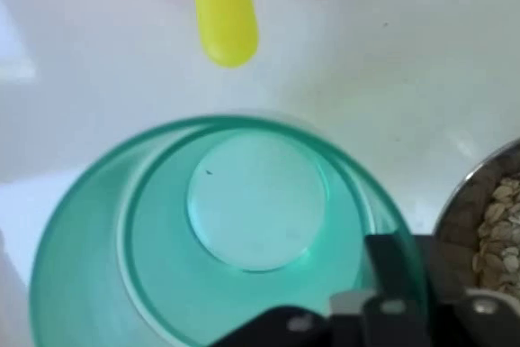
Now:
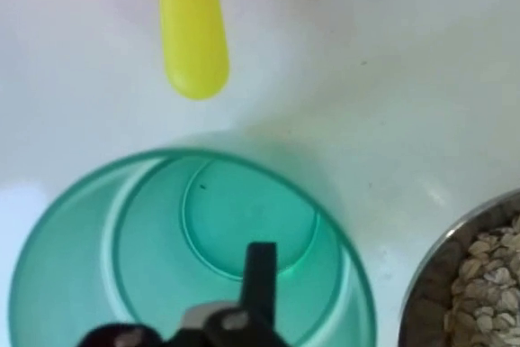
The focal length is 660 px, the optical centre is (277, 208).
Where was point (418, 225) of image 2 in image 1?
[445, 175]
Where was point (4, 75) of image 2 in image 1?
[56, 58]
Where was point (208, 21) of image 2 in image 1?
out of view
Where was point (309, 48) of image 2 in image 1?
[333, 13]
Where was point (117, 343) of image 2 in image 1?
on the gripper
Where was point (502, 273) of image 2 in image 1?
out of view
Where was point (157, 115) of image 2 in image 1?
[195, 87]
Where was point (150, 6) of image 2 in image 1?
out of view
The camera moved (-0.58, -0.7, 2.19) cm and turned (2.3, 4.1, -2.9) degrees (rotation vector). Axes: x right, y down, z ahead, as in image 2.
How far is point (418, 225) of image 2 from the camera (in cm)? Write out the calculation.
Same point in image 1: (445, 175)
Lens distortion: small
Without the rotation = (445, 175) rotated by (-2.3, -4.1, 2.9) degrees = (396, 209)
Shift in x = 396 − 418 = -22 px
Pixels from centre = 396 − 277 = 119 px
Depth = (focal length × move right − pixels from centre × move ahead) ÷ shift = (660 × (-0.58) − 119 × 2.19) ÷ (-22) = (-382.8 − 260.61) ÷ (-22) = -643.41 ÷ (-22) = 29.2 cm
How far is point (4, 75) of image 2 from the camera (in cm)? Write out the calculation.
Same point in image 1: (56, 58)
Lens distortion: small
Without the rotation = (56, 58) rotated by (-2.3, -4.1, 2.9) degrees = (12, 70)
Shift in x = 12 − 4 = 8 px, too small to triangulate
Estimated depth ≈ 28.7 cm
